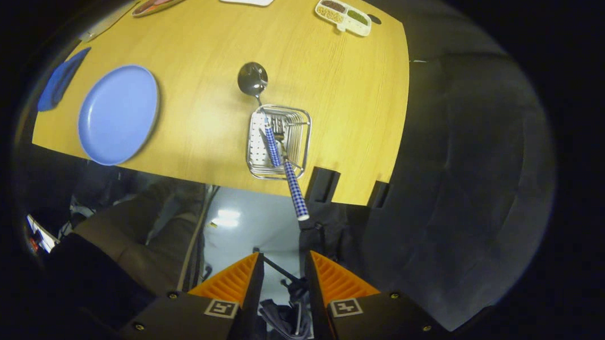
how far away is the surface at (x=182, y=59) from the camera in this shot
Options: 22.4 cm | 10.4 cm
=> 22.4 cm
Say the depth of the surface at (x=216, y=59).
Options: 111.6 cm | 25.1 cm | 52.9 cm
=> 25.1 cm
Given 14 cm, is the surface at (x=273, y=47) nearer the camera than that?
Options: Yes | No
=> No
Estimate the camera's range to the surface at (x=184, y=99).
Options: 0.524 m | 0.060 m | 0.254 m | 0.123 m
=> 0.254 m
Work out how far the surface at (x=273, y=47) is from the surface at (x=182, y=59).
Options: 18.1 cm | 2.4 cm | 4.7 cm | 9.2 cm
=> 18.1 cm
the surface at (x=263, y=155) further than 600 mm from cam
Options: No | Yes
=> No
